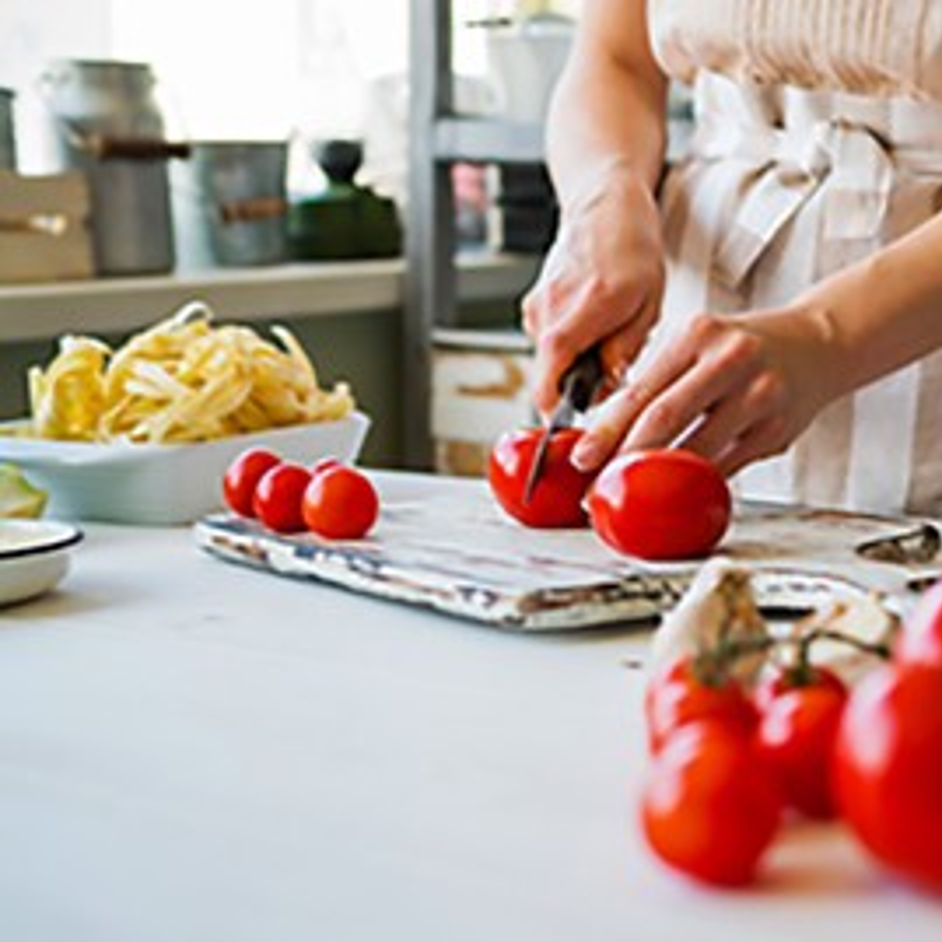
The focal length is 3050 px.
Q: Which one's nearer, the red tomato at 936,779 or the tomato on cutting board at 660,506?
A: The red tomato.
Q: Which one's nearer, the spot at pixel 33,334 or the knife?
A: The knife.
Q: Which one's nearer, the spot at pixel 313,516 or the spot at pixel 835,1?
A: The spot at pixel 313,516.
Q: Give me the depth of the spot at pixel 922,295. A rough figure will do.
A: About 1.5 m.
Q: Tell me how far it is between the tomato on cutting board at 660,506 and the red tomato at 936,779. A rough figure will do.
A: About 0.4 m.
Q: Estimate the distance that separates the knife at 565,407 and the spot at pixel 922,295. A rough figure will do.
A: About 0.2 m.
